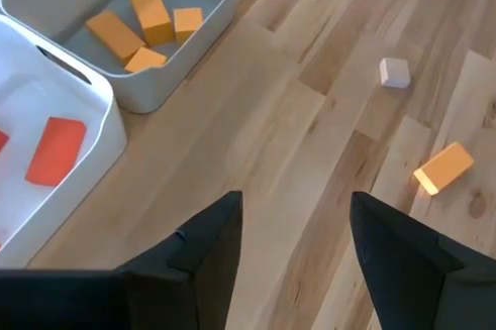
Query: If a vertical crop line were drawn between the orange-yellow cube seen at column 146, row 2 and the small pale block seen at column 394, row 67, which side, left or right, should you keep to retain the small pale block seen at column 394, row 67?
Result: Right
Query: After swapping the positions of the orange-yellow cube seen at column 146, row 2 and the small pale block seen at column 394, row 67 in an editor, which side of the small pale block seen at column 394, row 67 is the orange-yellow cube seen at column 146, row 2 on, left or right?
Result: Right
